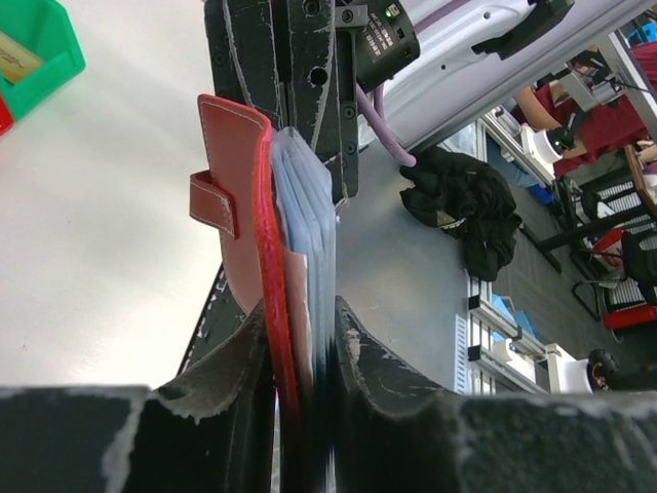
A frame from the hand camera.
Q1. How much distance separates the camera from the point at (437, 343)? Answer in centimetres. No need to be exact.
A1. Approx. 79 cm.

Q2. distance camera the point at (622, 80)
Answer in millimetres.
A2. Approx. 925 mm.

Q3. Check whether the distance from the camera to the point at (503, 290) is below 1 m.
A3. Nope.

